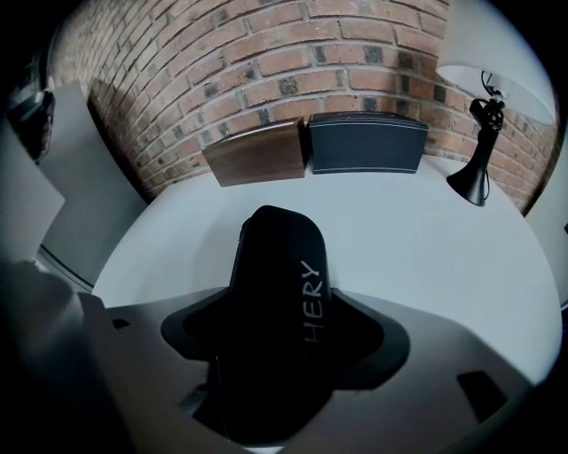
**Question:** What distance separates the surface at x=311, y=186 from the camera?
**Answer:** The distance from the camera to the surface at x=311, y=186 is 22.6 cm.

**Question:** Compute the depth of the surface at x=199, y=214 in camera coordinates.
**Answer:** The photo places the surface at x=199, y=214 at a depth of 26.2 cm.

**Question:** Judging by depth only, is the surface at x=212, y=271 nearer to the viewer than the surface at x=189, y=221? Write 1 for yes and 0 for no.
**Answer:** 1

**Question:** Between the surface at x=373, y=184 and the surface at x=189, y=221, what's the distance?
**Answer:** The distance separating the surface at x=373, y=184 and the surface at x=189, y=221 is roughly 36.3 cm.

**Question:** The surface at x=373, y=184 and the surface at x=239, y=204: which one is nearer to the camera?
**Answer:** Checking the surface at x=373, y=184 against the surface at x=239, y=204, the one with less depth is the surface at x=373, y=184.

